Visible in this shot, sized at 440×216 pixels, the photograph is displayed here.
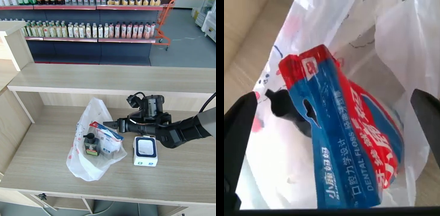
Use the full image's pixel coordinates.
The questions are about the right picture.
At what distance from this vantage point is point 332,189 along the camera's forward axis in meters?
0.14

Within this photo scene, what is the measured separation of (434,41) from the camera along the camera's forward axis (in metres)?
0.21

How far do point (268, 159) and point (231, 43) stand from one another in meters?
0.37

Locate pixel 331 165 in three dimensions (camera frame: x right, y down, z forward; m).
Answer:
(0.000, 0.042, 0.141)

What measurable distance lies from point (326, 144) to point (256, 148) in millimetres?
141

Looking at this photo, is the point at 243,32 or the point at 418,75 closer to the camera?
the point at 418,75

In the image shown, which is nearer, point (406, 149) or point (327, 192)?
point (327, 192)

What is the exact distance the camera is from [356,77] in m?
0.30

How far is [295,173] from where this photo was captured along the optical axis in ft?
0.86

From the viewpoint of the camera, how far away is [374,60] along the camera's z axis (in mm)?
292

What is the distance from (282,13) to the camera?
1.448 feet

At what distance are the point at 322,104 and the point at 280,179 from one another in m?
0.15

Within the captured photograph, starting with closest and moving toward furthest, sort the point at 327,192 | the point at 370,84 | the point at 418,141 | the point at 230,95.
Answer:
the point at 327,192, the point at 418,141, the point at 370,84, the point at 230,95

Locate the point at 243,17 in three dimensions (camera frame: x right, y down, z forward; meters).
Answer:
(-0.218, -0.224, 0.465)

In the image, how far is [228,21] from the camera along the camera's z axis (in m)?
0.45

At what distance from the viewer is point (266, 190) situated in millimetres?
245

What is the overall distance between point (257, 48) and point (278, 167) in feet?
1.02
